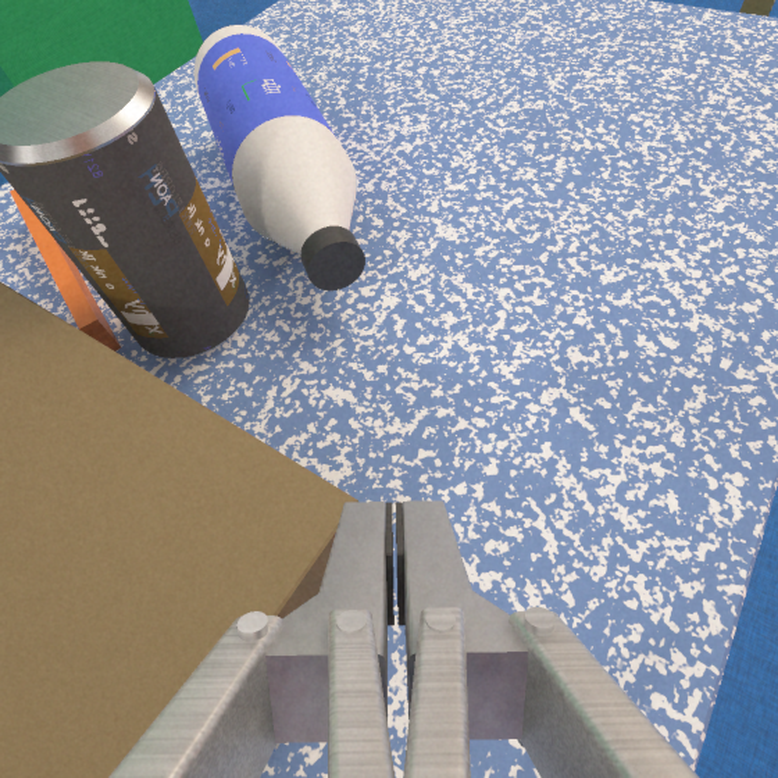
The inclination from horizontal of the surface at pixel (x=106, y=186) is 90°.
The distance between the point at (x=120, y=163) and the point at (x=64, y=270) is 13.4 centimeters.
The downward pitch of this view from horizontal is 56°.
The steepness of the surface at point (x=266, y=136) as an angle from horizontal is 15°.
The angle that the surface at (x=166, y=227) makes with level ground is 90°.
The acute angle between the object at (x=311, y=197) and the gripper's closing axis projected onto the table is 69°.
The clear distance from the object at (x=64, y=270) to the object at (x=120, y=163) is 1.0 centimeters.
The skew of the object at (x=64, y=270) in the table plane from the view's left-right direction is 54°.
